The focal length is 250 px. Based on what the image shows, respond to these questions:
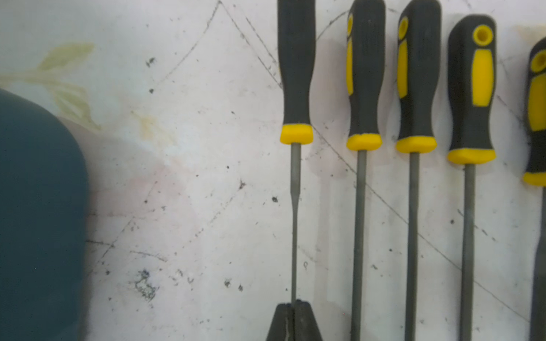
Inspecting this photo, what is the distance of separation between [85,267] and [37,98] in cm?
8.2

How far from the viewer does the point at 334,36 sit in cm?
12.1

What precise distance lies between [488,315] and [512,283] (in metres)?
0.018

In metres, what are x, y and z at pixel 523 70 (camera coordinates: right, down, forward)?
(0.122, -0.046, 0.112)

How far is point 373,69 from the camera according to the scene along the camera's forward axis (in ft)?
0.334

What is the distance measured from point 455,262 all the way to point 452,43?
0.095m

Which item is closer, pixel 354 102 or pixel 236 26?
pixel 354 102

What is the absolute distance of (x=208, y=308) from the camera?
0.116 metres

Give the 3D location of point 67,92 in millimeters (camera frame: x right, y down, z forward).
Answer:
(-101, -36, 130)

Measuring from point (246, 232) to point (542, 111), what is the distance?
140 millimetres

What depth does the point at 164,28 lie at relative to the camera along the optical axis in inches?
5.07

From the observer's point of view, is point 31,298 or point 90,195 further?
point 90,195

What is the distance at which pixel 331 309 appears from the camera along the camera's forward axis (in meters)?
0.110

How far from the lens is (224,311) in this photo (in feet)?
0.377

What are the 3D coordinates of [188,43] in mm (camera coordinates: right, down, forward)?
(-42, -59, 127)

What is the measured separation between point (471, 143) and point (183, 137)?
13.2 cm

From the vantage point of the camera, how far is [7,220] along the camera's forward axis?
79 millimetres

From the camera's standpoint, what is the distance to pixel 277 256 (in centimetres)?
11.5

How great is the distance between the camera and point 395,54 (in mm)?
118

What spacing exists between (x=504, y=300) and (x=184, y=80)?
0.179 metres
